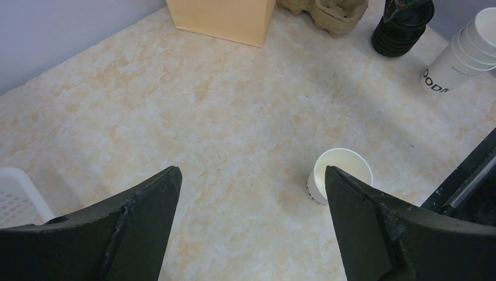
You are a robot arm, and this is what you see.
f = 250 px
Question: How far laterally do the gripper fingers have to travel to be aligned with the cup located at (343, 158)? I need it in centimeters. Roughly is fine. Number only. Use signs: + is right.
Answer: 14

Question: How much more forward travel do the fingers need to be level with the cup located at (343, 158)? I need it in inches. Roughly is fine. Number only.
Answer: 6

